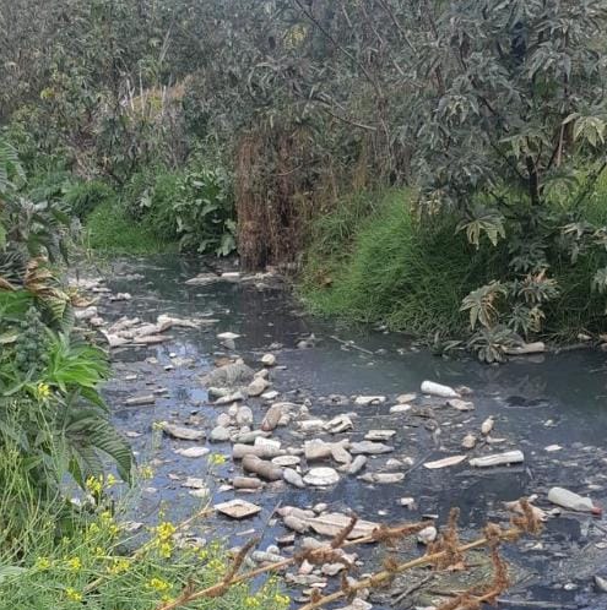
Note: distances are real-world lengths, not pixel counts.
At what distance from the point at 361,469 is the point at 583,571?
133 centimetres

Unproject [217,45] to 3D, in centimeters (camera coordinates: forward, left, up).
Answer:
(1168, 97, 290)

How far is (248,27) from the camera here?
9.94 meters

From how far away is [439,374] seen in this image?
6.31 metres

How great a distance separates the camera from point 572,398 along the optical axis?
5.69 meters

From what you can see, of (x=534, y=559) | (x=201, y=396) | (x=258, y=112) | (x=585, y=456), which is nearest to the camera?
(x=534, y=559)

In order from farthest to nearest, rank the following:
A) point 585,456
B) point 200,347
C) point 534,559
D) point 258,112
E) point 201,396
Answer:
point 258,112 → point 200,347 → point 201,396 → point 585,456 → point 534,559

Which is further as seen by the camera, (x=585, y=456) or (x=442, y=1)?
(x=442, y=1)

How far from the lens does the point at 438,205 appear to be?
6844 mm

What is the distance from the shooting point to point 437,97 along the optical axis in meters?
7.18

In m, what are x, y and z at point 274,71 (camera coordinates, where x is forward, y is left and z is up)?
(8.92, 0.26, 1.99)

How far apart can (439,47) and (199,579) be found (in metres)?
5.47

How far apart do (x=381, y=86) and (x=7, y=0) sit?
5843 mm

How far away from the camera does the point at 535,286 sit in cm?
666

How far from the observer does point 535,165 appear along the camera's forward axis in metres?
7.14

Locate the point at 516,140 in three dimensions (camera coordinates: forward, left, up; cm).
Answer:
(672, -137, 106)

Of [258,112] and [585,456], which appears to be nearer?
[585,456]

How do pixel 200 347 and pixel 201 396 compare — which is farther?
pixel 200 347

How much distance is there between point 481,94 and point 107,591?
18.1 ft

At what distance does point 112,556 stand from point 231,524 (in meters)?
2.02

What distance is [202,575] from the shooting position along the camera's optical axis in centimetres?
235

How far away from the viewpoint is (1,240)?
297cm

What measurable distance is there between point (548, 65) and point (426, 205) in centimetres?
115
